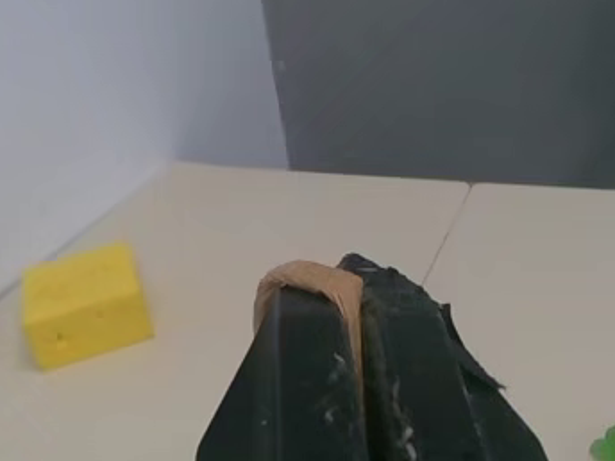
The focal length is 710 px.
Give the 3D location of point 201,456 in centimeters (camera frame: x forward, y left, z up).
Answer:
(6.7, 1.0, -2.2)

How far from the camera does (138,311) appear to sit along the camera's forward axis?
0.557 meters

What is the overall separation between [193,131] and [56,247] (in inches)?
9.97

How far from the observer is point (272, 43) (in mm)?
1023

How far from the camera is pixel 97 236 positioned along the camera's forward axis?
0.735 m

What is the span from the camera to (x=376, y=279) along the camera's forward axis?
87 millimetres

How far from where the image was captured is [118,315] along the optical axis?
1.813 ft

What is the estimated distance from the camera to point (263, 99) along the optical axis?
1024 millimetres

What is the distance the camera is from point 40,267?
59.5cm

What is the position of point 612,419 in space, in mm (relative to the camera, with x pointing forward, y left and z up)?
(431, -184, -114)

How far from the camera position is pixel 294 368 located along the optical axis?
69mm

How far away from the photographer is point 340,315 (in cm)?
7.7

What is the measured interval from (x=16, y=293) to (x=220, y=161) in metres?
0.368

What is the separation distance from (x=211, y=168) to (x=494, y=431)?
782 mm

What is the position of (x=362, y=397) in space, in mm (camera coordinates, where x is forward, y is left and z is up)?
(68, -5, -16)
